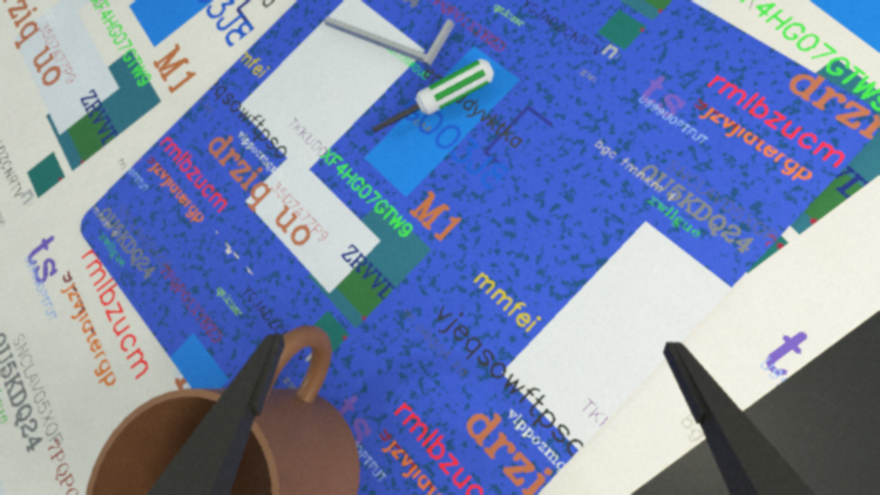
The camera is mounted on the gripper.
left or right of the gripper, the mug at (285, 432)? Answer in JSON. Answer: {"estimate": "left"}
How far is the screwdriver at (446, 91) laterally from where the fingertips are? Give it in centimetres. Answer in JSON. Count left as positive. Answer: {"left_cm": 0.7}
Along the approach direction, how far is the spot at (497, 255) past the fingertips? Give it in centimetres. Answer in JSON. Answer: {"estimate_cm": 13.3}
